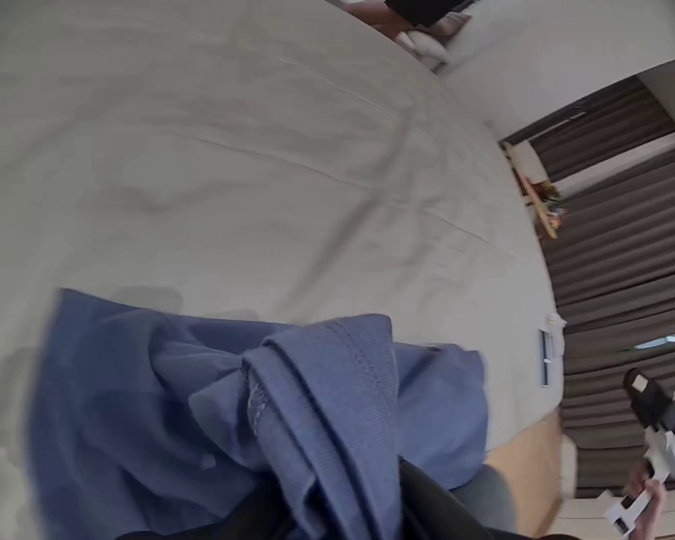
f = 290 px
1. Less than 1 metre from the camera: is that where the point at <466, 154> is? Answer yes or no.
yes
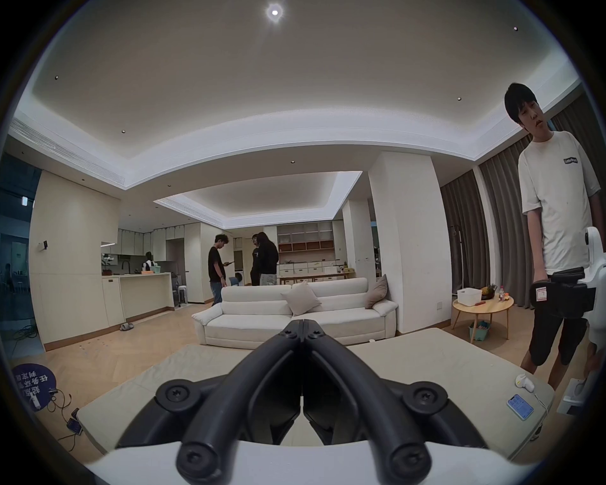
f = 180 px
2. Less than 4 metres from the camera: is that where the point at <285, 136> is? Answer yes or no.
yes
